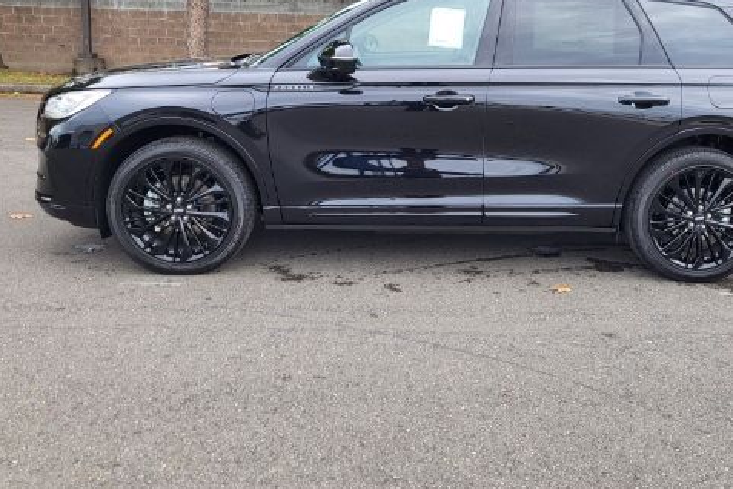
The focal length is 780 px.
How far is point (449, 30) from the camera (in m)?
4.598
